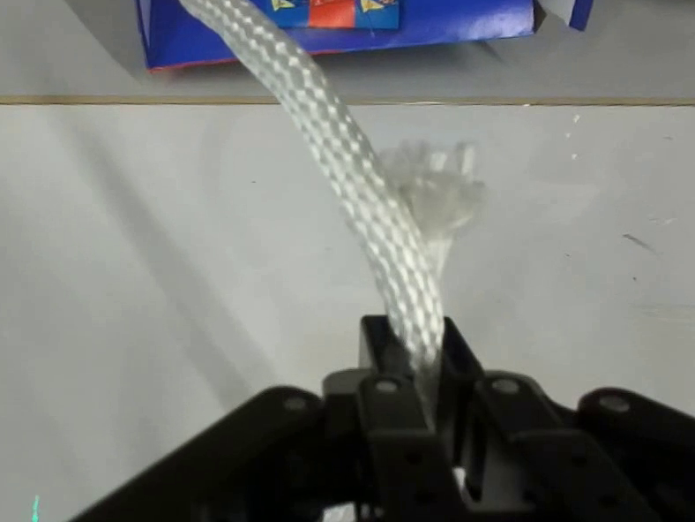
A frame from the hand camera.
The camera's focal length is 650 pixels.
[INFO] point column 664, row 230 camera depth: 40 centimeters
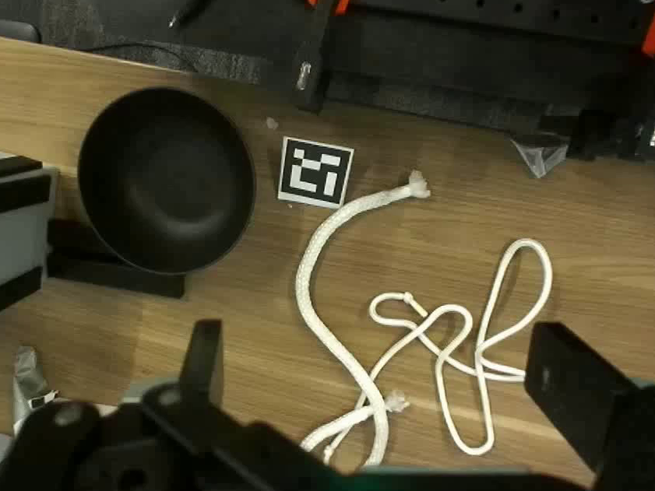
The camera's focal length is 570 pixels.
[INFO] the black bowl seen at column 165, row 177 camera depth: 57 centimeters
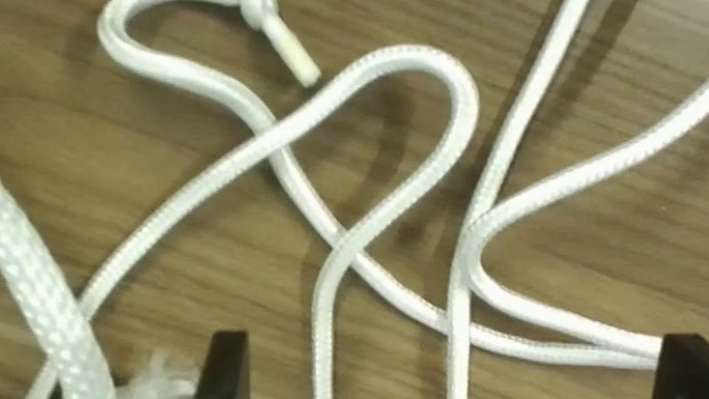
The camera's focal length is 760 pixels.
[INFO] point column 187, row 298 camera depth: 23 centimeters
